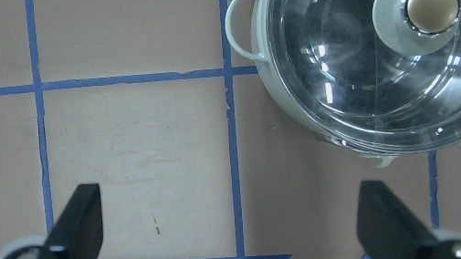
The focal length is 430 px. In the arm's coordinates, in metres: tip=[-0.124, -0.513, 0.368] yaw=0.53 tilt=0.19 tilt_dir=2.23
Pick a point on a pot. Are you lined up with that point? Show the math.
Pot: at (338, 21)
Going straight down, the gripper lands at: (222, 116)
Error right in the image ~ 0.129 m
Error up in the image ~ 0.108 m
Image right, in the arm's axes = (cos(yaw), sin(yaw)) = (cos(0.53), sin(0.53)) = (0.863, 0.506)
Image up, in the arm's axes = (-sin(yaw), cos(yaw)) = (-0.506, 0.863)
Move = error right * image right + error up * image up = 0.129 * (0.863, 0.506) + 0.108 * (-0.506, 0.863) = (0.057, 0.158) m
New position = tip + move = (-0.124, -0.513) + (0.057, 0.158) = (-0.067, -0.355) m
Length of the move = sqrt(0.057**2 + 0.158**2) = 0.168 m
Lined up (within 0.02 m)? 0.168 >= 0.02, so no
